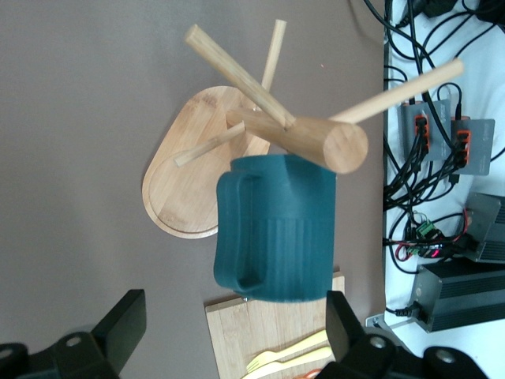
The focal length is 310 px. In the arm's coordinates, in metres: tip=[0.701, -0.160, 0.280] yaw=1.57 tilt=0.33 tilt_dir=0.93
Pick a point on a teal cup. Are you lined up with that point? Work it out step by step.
Teal cup: pixel (276, 199)
Where the gripper would land: (228, 287)
Gap right in the image ≈ 0.036 m
Gap up in the image ≈ 0.046 m
Image right, in the arm's axes = (cos(yaw), sin(yaw)) = (cos(1.57), sin(1.57)) = (0.001, 1.000)
Image up, in the arm's axes = (-sin(yaw), cos(yaw)) = (-1.000, 0.001)
Move = gap right × image right + gap up × image up = 0.036 × (0.001, 1.000) + 0.046 × (-1.000, 0.001) = (-0.046, 0.036) m
Goal = tip + move = (0.701, -0.160) + (-0.046, 0.036) = (0.655, -0.124) m
Length of the move = √((-0.046)² + 0.036²) = 0.058 m
Lined up (within 0.02 m)? 0.058 ≥ 0.02, so no
